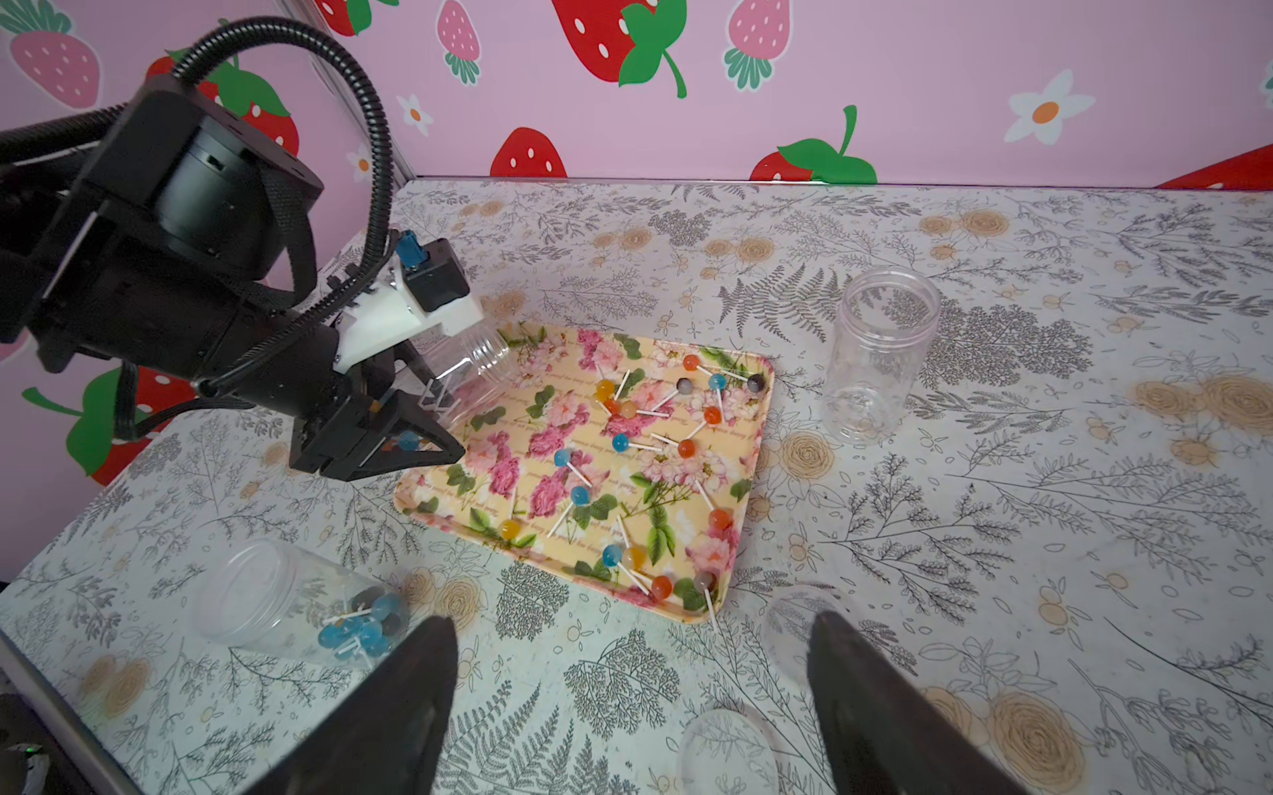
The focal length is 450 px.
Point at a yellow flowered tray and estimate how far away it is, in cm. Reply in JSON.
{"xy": [550, 415], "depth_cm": 41.8}
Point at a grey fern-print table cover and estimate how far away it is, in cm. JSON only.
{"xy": [1041, 544], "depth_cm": 27.8}
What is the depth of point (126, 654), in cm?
38.5
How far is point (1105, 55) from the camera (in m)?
0.39
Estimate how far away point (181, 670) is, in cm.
36.5
